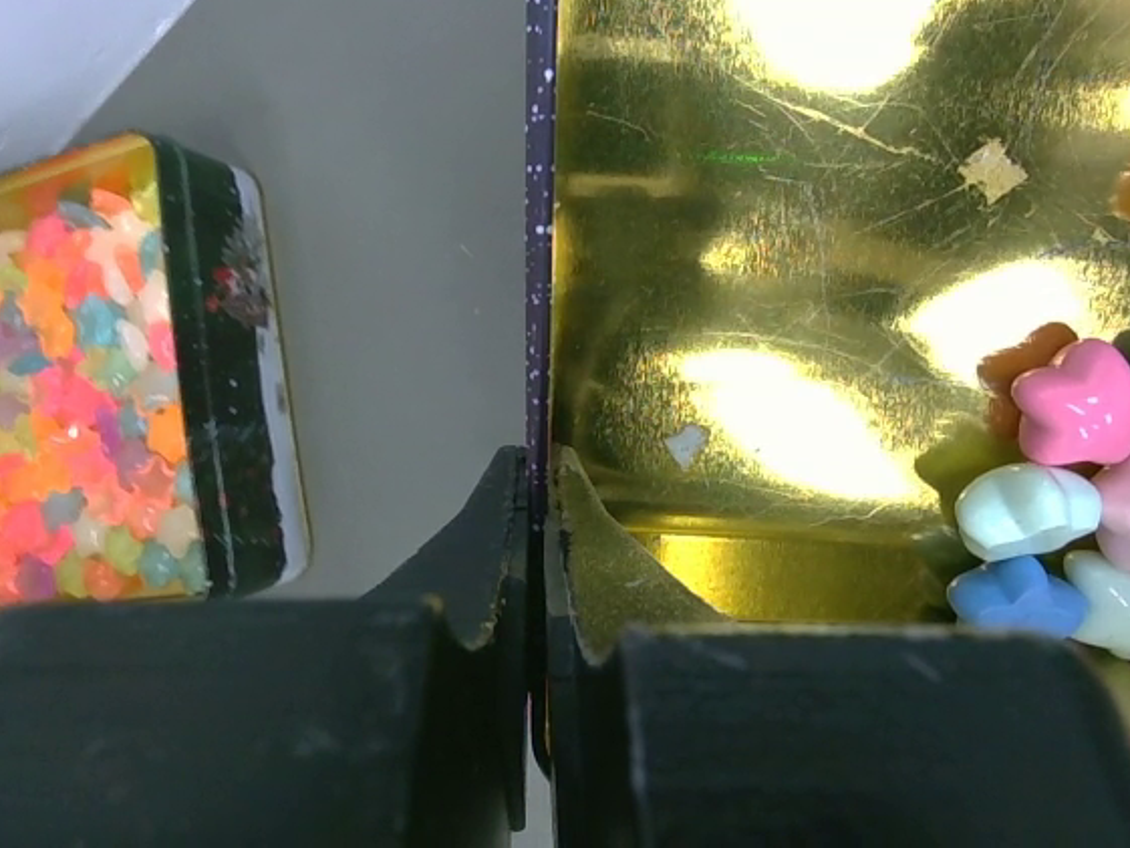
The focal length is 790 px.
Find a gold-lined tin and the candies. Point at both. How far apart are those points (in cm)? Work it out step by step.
Gold-lined tin: at (786, 184), depth ≈ 16.1 cm
Candies: at (1084, 401), depth ≈ 16.6 cm
Gap in the image plane ≈ 8.0 cm
Depth gap = 16.6 - 16.1 = 0.5 cm
Distance = √(gap in the image plane² + depth gap²) = √(8.0² + 0.5²) = 8.0 cm
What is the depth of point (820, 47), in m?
0.154
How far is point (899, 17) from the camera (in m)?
0.153
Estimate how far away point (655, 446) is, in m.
0.173
